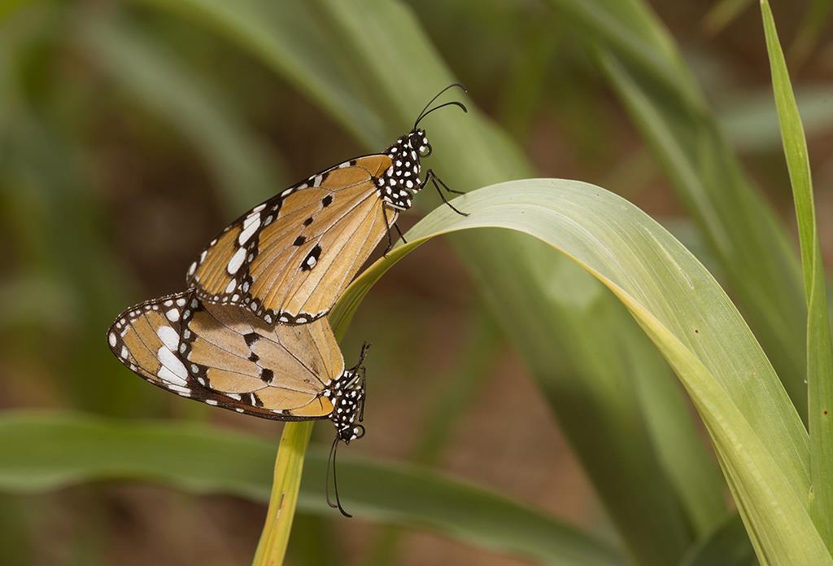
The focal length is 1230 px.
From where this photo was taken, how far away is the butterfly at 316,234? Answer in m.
0.203
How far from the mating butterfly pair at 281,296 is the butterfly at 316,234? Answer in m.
0.014
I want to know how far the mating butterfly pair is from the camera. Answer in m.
0.196
